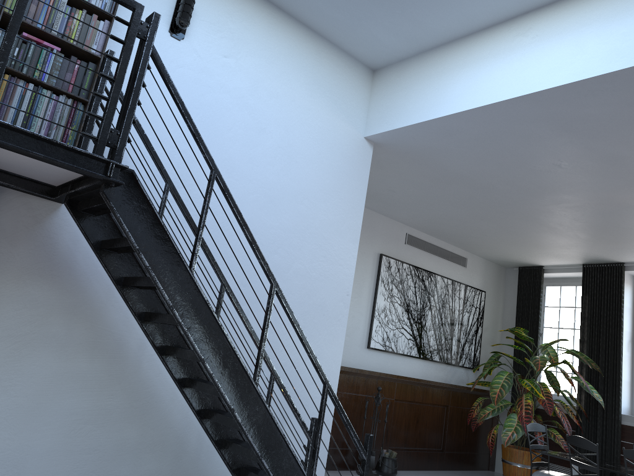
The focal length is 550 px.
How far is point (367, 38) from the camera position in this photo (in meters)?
4.79

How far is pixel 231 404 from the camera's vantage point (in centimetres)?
302

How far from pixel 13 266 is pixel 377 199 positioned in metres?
4.61

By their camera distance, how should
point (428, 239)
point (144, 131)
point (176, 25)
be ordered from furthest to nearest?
point (428, 239) → point (176, 25) → point (144, 131)

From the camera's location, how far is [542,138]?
455 cm

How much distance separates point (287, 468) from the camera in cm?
323

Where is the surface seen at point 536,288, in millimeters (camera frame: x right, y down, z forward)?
(3580, 1182, 8949)

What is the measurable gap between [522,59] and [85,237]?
3231 mm

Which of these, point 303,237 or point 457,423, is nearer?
point 303,237

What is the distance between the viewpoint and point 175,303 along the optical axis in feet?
9.34

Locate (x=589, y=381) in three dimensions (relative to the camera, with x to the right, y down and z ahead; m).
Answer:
(3.91, 2.37, 7.86)

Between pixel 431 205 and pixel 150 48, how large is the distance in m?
4.69

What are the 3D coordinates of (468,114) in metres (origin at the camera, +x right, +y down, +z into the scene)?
(1.20, -0.81, 4.36)

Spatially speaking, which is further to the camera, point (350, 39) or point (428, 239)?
point (428, 239)

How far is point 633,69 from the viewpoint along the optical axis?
3426mm

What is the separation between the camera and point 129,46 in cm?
271

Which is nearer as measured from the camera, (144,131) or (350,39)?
(144,131)

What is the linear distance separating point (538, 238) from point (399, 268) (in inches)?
75.5

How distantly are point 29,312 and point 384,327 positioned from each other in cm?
505

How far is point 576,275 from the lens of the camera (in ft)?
28.8

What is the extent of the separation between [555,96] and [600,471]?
19.5 ft

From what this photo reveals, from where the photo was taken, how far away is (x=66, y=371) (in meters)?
3.27

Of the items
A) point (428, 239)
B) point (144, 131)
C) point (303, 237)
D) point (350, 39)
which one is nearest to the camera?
point (144, 131)
